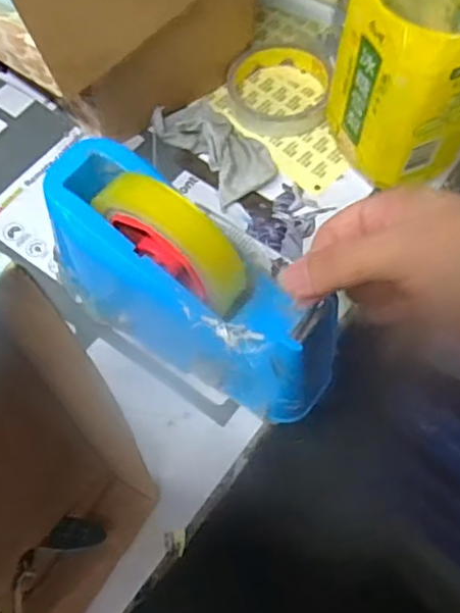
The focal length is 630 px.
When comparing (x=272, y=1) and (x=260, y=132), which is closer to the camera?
(x=260, y=132)

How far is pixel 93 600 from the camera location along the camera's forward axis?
36.5 cm

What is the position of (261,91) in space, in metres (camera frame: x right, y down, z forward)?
(0.027, -0.186, 0.548)

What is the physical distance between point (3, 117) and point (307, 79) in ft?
0.864

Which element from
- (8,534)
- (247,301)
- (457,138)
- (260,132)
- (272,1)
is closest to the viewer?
(8,534)

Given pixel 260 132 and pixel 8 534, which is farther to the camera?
pixel 260 132

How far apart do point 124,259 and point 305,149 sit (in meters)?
0.216

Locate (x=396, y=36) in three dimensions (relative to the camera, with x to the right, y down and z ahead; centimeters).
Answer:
(9.9, -16.1, 38.4)

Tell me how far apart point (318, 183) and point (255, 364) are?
0.194 meters

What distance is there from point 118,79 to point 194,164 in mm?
91

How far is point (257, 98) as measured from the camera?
54.4 cm

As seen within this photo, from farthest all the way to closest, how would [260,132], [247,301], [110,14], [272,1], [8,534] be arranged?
[272,1] > [260,132] > [110,14] > [247,301] > [8,534]

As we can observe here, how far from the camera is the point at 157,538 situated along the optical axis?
0.379 m

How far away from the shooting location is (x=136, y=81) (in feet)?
1.537

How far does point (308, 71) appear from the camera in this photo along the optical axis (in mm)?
548

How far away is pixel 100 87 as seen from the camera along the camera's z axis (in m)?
0.449

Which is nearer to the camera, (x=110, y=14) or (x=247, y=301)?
(x=247, y=301)

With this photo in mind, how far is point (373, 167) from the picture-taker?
0.476 m

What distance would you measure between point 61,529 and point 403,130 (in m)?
0.331

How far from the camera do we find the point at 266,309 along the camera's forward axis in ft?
1.184

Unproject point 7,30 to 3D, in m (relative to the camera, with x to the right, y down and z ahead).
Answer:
(-0.148, -0.184, 0.414)

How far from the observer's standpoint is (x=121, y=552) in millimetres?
375

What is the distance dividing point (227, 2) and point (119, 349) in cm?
26.9
